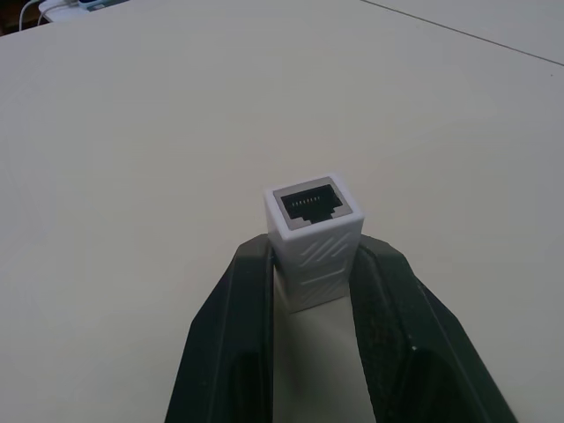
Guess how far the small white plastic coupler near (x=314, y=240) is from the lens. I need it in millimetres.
Roughly 80 mm.
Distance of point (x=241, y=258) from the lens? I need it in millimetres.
It's 78 mm away.
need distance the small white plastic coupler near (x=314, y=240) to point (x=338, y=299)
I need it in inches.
Roughly 1.2 in in a straight line.
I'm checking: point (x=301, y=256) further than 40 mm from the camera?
yes
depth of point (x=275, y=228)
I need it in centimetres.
I'd say 8.1 cm.
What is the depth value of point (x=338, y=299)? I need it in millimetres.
It's roughly 102 mm from the lens.
